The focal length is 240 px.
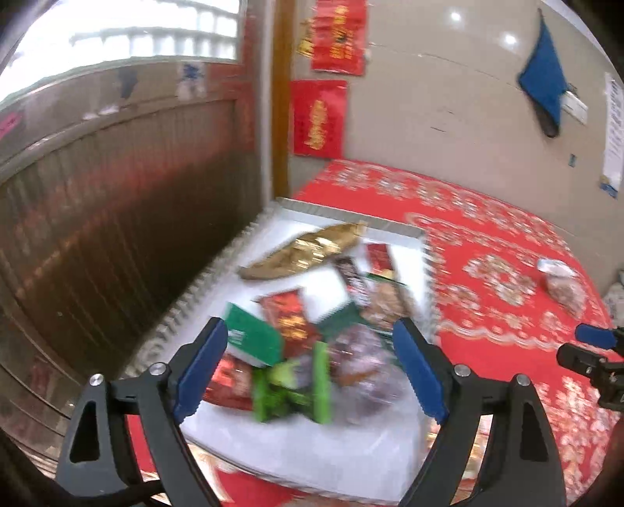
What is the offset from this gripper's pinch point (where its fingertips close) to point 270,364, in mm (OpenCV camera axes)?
(-28, 44, 32)

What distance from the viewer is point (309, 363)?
16.1 cm

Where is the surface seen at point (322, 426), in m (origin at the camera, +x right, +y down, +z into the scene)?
(0.010, 0.129, 0.150)

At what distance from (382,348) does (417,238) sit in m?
0.21

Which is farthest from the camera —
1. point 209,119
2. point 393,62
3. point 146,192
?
point 393,62

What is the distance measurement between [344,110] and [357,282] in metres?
0.58

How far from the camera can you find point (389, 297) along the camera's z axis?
0.22 m

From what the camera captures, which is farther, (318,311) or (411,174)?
(411,174)

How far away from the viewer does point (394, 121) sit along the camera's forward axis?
0.59 meters

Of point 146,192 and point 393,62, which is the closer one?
point 146,192

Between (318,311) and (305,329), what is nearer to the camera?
(305,329)

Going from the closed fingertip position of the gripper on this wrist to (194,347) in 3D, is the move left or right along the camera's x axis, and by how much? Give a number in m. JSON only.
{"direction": "left", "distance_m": 0.046}

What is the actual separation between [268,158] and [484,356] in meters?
0.71

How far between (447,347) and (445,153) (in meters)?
0.62

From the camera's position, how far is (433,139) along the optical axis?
1.908 ft

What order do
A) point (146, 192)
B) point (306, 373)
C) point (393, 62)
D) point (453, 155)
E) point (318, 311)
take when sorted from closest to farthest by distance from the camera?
point (306, 373) → point (318, 311) → point (146, 192) → point (393, 62) → point (453, 155)

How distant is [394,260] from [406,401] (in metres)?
0.19

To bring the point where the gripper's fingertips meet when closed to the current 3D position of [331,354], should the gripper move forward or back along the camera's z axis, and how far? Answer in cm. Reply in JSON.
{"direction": "forward", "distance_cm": 3.6}

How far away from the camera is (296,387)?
146 millimetres

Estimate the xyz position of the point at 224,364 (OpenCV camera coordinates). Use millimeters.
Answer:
(-65, 82, 162)

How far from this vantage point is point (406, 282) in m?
0.28

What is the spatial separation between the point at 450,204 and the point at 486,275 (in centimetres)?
25.6

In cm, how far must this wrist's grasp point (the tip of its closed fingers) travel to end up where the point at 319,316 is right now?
10.8

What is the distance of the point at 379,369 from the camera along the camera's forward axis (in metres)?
0.15

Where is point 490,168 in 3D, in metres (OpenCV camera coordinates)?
(0.567, -0.279, 0.556)

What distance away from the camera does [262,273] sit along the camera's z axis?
0.26 m

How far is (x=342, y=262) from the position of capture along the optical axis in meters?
0.29
